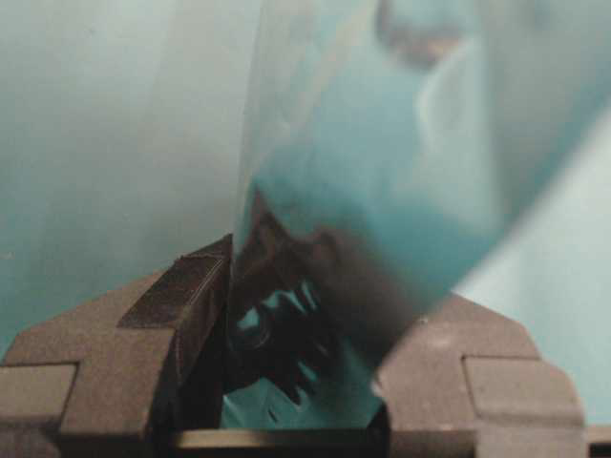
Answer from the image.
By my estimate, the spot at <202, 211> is 20.8 centimeters from the camera.
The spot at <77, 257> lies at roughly 19.7 centimeters from the camera.
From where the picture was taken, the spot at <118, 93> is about 21.4 centimeters away.
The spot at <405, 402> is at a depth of 8.6 centimeters.
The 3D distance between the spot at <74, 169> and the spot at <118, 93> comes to 3.2 centimeters.
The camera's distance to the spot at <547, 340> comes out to 21.5 centimeters.
